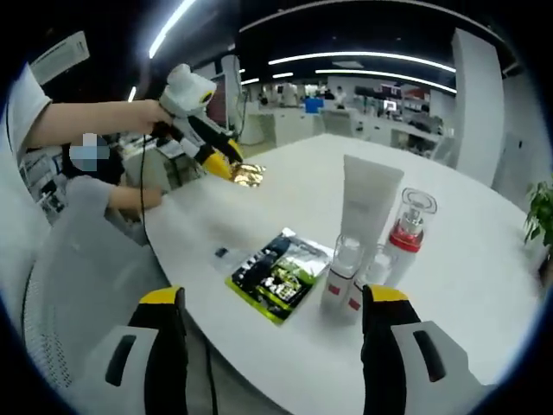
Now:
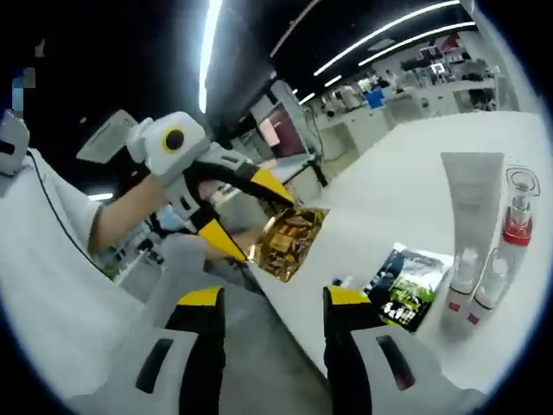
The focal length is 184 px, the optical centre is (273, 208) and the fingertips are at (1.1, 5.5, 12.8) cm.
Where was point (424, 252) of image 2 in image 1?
[311, 242]
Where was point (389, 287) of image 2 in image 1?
[271, 264]
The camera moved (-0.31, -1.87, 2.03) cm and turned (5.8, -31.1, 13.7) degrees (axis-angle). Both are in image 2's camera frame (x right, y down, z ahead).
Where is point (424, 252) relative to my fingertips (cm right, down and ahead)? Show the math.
Match in image 1: (311, 242)
Lens distortion: too large to triangulate
Depth ≈ 21.6 cm
Right of the camera ≈ 24.5 cm
Down from the camera ≈ 7.0 cm
From the fingertips = (right, down, depth) - fingertips = (24.5, 7.0, 21.6) - (1.1, 5.5, 12.8) = (23.4, 1.5, 8.8) cm
Between the fingers? no
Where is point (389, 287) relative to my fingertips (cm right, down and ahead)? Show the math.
Match in image 1: (271, 264)
Lens distortion: too large to triangulate
Depth ≈ 21.5 cm
Right of the camera ≈ 17.2 cm
Down from the camera ≈ 11.7 cm
From the fingertips = (right, down, depth) - fingertips = (17.2, 11.7, 21.5) - (1.1, 5.5, 12.8) = (16.1, 6.2, 8.7) cm
Between the fingers? no
